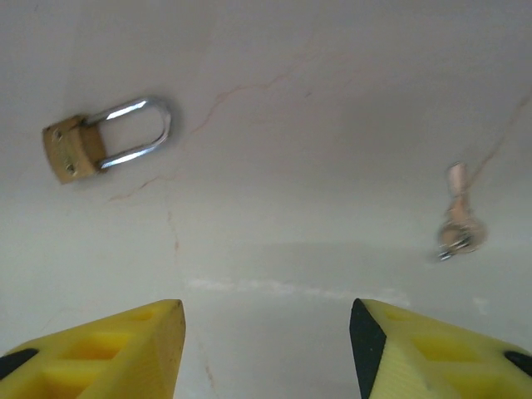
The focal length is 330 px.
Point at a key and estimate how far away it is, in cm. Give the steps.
Location: (457, 225)
Endpoints: (459, 162), (463, 253)
Size in pixels = √((463 - 459)² + (253 - 162)²) = 91 px
Physical size ≈ 3.5 cm
Distance = focal length · physical size / size in pixels = 330 · 3.5 / 91 = 12.7 cm
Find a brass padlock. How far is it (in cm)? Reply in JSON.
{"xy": [71, 150], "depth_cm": 15.8}
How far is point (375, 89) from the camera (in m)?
0.122
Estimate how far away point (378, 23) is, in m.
0.117
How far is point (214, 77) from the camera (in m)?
0.140
